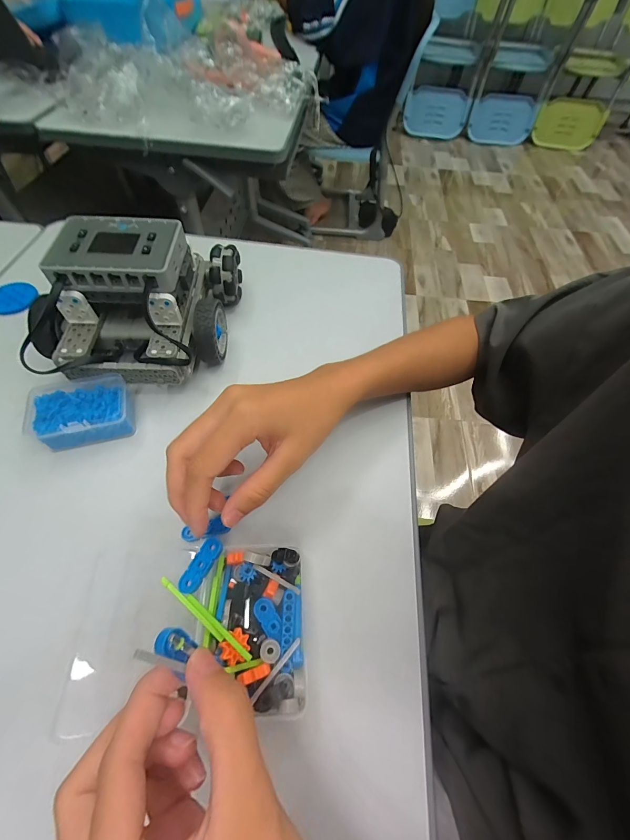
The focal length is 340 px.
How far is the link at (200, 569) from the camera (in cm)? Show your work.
Opposite edges: (218, 539), (182, 593)
Physical span: about 4.3 cm
Apparent span = sqrt((218 - 182)^2 + (593 - 539)^2) = 65 px
Distance from the camera = focal length * physical span / apparent span = 340 * 4.3 / 65 = 22.5 cm
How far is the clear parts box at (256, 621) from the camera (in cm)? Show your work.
Opposite edges: (252, 546), (259, 715)
Physical span: about 11.2 cm
Apparent span = sqrt((259 - 252)^2 + (715 - 546)^2) = 169 px
Distance from the camera = focal length * physical span / apparent span = 340 * 11.2 / 169 = 22.5 cm
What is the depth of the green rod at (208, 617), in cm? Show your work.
Opposite edges: (164, 577), (248, 662)
Physical span: about 7.3 cm
Apparent span = sqrt((248 - 164)^2 + (662 - 577)^2) = 120 px
Distance from the camera = focal length * physical span / apparent span = 340 * 7.3 / 120 = 20.7 cm
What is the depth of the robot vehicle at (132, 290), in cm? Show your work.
Opposite edges: (31, 304), (238, 302)
Physical span: about 20.0 cm
Apparent span = sqrt((238 - 31)^2 + (304 - 302)^2) = 207 px
Distance from the camera = focal length * physical span / apparent span = 340 * 20.0 / 207 = 32.9 cm
